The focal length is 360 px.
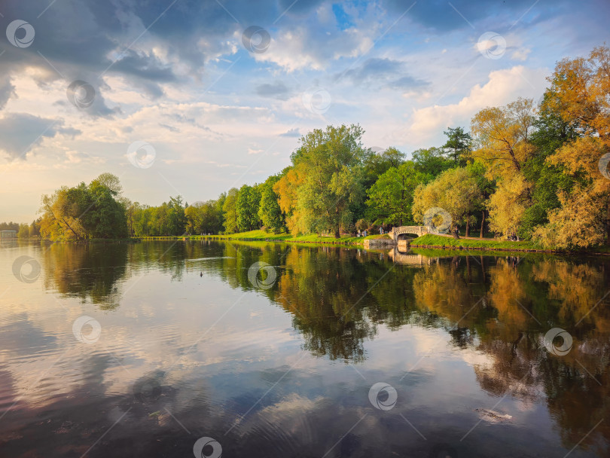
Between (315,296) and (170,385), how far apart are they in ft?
42.4

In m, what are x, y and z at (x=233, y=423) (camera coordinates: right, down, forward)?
(-1.54, 4.18, 7.72)

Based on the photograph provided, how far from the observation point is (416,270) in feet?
111

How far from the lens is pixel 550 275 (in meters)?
29.0

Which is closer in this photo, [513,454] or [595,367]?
[513,454]

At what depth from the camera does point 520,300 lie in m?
19.8

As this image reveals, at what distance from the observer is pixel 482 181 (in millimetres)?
66562

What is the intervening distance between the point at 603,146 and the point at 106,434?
162 ft

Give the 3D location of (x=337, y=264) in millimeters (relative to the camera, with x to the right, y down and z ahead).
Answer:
(3537, 3870, 39781)

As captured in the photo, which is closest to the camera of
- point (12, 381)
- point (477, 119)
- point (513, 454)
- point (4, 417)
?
point (513, 454)

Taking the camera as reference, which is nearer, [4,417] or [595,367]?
[4,417]

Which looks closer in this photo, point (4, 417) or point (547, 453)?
point (547, 453)

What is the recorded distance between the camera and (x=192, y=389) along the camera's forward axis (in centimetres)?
930

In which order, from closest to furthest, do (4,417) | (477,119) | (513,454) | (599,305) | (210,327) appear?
(513,454) < (4,417) < (210,327) < (599,305) < (477,119)

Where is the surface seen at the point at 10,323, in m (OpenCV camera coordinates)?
(-12.94, 4.16, 15.84)

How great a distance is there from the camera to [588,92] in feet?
133

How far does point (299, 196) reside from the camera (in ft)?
238

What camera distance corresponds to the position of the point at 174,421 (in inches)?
305

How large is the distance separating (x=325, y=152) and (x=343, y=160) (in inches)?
185

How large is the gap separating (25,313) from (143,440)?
48.1 ft

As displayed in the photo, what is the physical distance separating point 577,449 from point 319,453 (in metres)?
4.86

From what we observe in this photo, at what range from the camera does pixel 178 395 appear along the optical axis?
9000 millimetres

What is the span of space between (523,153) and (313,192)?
3599cm
